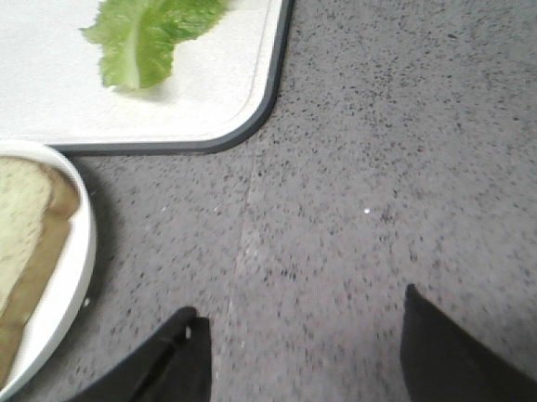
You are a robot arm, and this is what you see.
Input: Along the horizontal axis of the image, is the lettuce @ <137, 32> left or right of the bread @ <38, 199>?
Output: right
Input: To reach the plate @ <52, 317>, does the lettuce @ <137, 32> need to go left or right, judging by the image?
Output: left
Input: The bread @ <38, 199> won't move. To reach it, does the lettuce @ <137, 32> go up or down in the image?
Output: down
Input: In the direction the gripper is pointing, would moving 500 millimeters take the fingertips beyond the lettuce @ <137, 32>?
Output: yes
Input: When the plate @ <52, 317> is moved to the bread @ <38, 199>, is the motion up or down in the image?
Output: up
